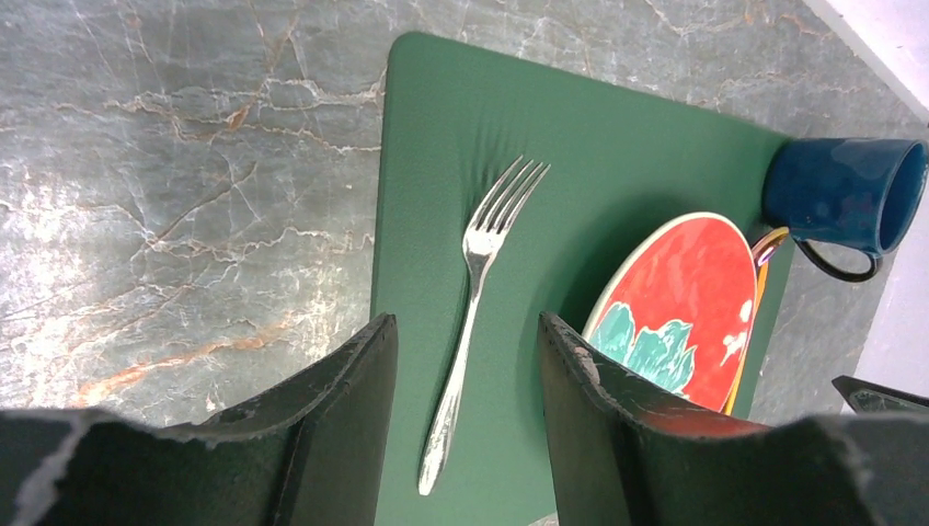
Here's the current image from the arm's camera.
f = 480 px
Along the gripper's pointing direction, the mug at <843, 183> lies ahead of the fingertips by 19.3 centimetres.
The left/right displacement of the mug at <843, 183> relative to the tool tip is 28.7 centimetres right.
